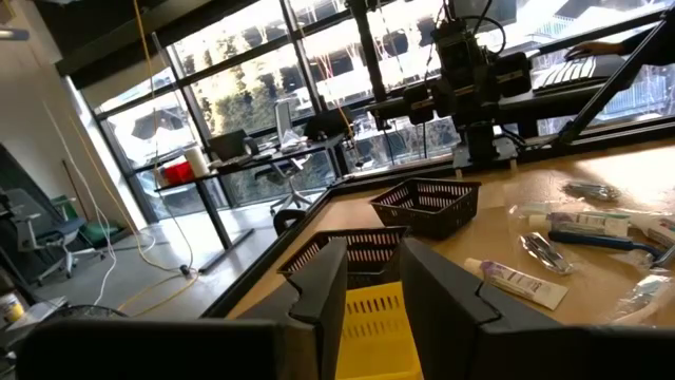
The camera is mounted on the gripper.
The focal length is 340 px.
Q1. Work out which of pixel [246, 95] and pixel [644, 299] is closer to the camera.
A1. Pixel [644, 299], by the look of it.

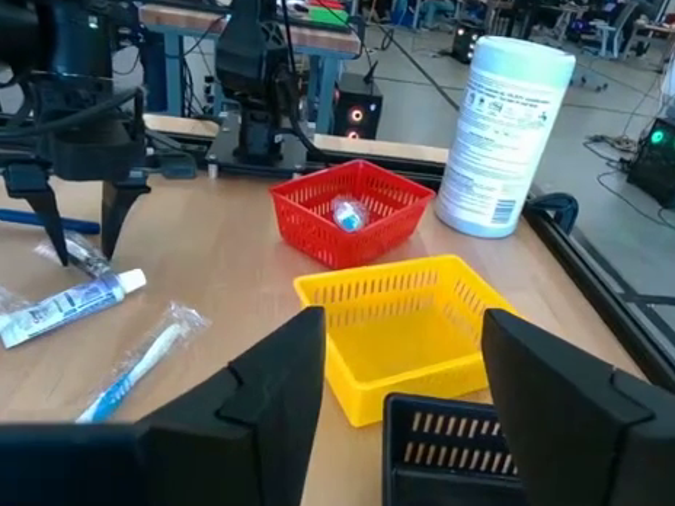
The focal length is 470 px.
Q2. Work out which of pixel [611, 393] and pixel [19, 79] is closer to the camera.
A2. Pixel [611, 393], by the look of it.

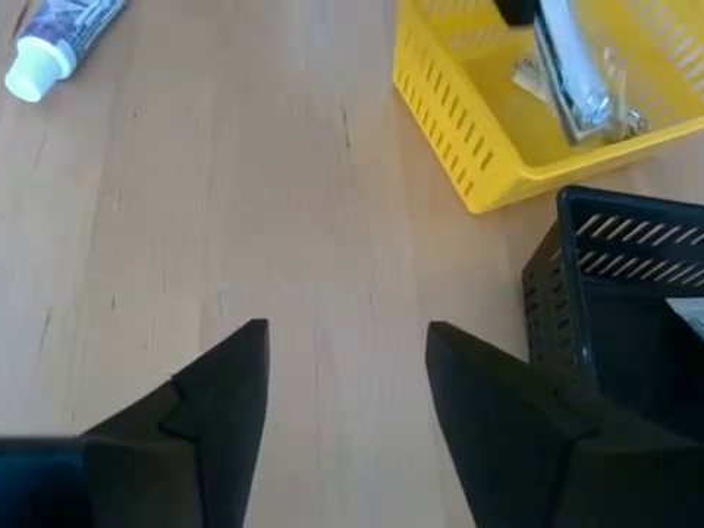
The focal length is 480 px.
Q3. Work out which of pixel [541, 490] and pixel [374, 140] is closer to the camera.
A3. Pixel [541, 490], by the look of it.

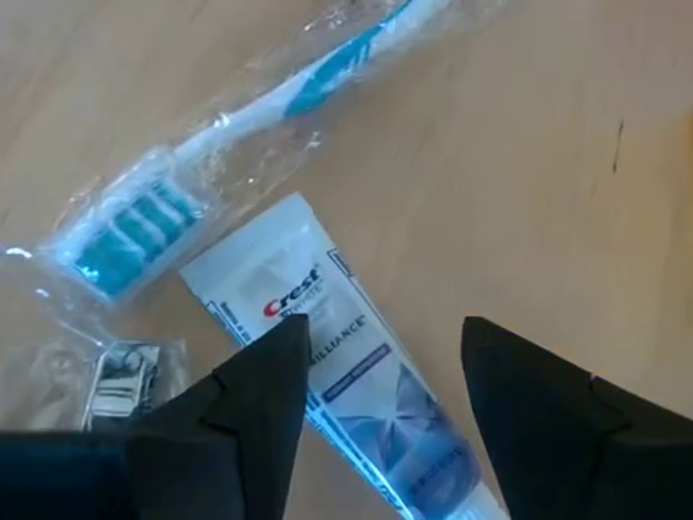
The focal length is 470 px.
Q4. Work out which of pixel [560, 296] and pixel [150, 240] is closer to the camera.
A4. Pixel [150, 240], by the look of it.

